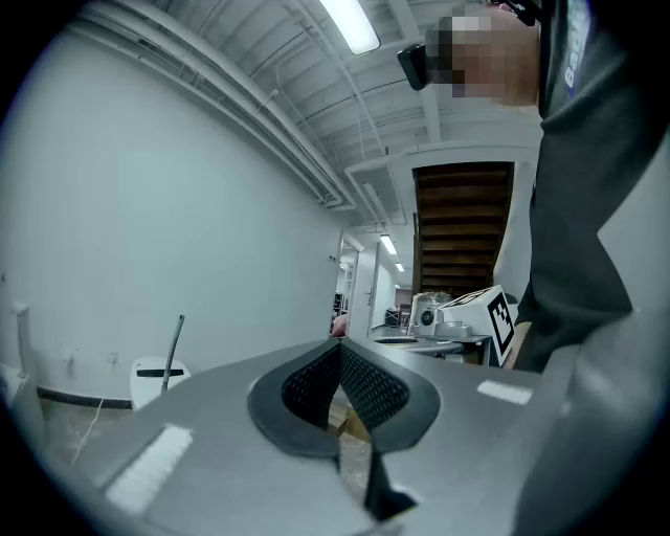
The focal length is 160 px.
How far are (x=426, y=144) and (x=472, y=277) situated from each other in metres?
2.351

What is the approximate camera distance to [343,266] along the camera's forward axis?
4.103 metres

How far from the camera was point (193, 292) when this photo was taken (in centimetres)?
91.3

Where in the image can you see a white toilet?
[158,374]

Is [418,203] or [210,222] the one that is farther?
[418,203]

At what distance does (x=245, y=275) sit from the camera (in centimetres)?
130.7

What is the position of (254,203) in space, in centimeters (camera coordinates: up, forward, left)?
(57.4, 136.2, 77.1)

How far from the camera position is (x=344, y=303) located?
3958 mm

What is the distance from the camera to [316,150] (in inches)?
53.62

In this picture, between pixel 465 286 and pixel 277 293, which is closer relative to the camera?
pixel 277 293

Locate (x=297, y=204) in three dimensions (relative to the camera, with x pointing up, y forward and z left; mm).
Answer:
(736, 1873, 472)

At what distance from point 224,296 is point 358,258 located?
2899 millimetres

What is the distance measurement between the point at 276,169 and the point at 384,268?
13.474 ft

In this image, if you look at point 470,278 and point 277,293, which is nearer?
point 277,293

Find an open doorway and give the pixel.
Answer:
(347, 298)

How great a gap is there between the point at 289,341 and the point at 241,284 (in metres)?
0.941

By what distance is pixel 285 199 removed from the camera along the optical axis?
1692mm

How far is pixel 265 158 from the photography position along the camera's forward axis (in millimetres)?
1411

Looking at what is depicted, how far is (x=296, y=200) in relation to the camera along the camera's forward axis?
6.082ft
